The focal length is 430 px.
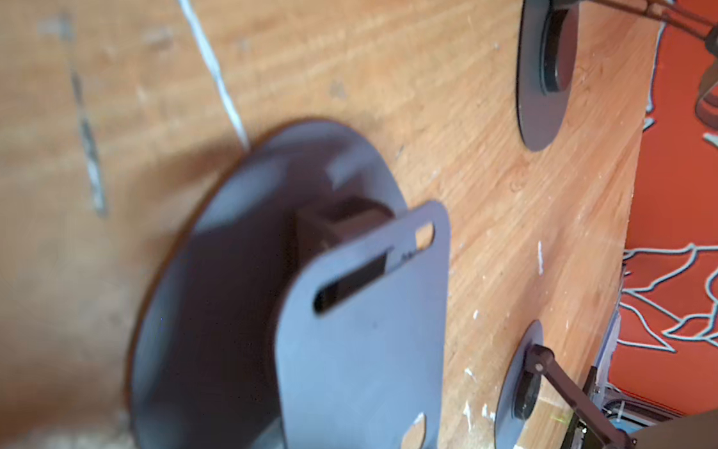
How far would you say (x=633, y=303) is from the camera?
2.360 feet

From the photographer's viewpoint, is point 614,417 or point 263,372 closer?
point 263,372

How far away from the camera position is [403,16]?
113 mm

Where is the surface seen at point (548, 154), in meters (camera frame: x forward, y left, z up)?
(0.233, -0.102, 0.035)

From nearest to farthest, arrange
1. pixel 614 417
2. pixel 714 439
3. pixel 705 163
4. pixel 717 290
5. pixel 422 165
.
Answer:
pixel 422 165 < pixel 714 439 < pixel 705 163 < pixel 717 290 < pixel 614 417

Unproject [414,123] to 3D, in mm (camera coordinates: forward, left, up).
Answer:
(125, -16, 26)

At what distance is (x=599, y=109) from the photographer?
1.019ft

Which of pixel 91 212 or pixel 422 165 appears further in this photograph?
pixel 422 165

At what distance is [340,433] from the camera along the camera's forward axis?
8.1 centimetres

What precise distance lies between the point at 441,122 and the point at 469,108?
19 mm

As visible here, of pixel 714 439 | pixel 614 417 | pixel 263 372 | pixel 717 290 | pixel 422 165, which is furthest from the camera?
pixel 614 417

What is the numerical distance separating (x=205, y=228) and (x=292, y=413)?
0.108 feet

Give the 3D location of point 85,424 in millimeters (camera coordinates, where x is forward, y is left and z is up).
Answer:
(65, 42, -29)

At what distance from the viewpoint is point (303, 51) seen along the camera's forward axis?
89 mm

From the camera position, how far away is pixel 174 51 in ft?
0.226

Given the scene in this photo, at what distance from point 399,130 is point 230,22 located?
0.181ft

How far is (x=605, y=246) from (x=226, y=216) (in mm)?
475

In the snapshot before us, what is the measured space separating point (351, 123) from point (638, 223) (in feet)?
2.325

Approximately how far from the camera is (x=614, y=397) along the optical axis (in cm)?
80.1

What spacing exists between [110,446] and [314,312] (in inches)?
1.50

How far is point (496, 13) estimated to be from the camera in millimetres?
156

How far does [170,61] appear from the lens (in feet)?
0.225
